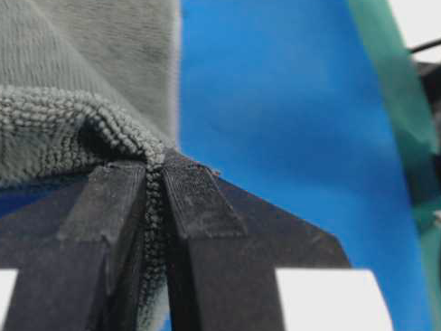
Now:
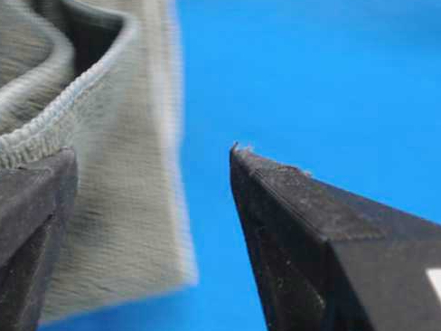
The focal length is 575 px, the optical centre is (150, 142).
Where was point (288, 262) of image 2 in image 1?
on the gripper
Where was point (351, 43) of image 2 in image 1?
hidden
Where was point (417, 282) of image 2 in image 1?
on the gripper
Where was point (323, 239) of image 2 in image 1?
on the gripper
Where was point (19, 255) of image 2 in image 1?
on the gripper
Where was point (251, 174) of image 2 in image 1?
on the gripper
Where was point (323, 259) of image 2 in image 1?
on the gripper
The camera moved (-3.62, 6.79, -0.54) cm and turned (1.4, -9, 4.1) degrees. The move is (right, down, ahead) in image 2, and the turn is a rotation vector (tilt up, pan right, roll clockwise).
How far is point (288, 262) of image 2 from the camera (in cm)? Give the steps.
Match in image 1: it moves with the camera, so can't triangulate
Estimated depth ~ 13.4 cm
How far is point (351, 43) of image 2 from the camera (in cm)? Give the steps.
Match in image 1: hidden, so can't triangulate
Estimated depth ~ 26.9 cm
